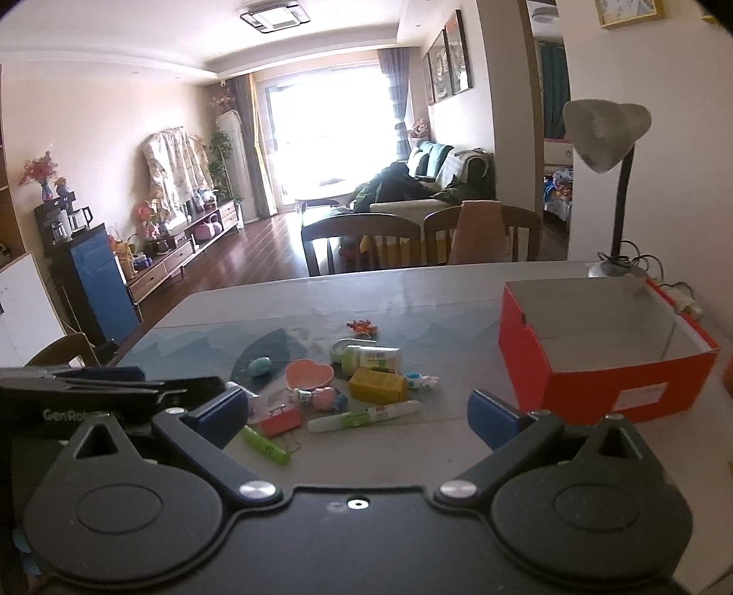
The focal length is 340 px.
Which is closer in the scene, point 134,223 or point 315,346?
point 315,346

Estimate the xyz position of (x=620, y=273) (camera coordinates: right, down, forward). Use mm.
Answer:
(563, -88, 576)

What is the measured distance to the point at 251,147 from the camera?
13.767 ft

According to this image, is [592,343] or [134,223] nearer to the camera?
[592,343]

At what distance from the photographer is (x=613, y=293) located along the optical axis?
0.433 m

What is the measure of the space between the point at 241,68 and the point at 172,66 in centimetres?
111.6

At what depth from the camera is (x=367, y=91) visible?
12.969ft

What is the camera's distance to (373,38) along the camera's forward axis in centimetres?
314.2

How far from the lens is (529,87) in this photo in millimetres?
1596

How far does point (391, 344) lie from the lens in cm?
54.3

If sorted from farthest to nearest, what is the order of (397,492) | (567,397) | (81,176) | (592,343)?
(81,176)
(592,343)
(567,397)
(397,492)

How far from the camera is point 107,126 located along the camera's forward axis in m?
2.115

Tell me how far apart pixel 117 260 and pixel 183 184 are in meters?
1.496

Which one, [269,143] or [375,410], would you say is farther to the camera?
[269,143]

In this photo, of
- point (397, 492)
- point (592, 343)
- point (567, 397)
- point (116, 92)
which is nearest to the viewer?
point (397, 492)

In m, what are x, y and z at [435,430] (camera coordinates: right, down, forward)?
(0.091, 0.137, 0.381)

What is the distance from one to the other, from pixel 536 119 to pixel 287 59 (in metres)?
3.272

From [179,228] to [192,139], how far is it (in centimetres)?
127.7

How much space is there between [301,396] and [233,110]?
4791 mm

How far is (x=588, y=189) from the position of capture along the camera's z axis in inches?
37.02

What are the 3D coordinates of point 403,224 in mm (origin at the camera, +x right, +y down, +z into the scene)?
(150, -298, 1106)

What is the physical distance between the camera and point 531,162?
6.079 ft

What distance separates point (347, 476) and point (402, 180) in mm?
2236
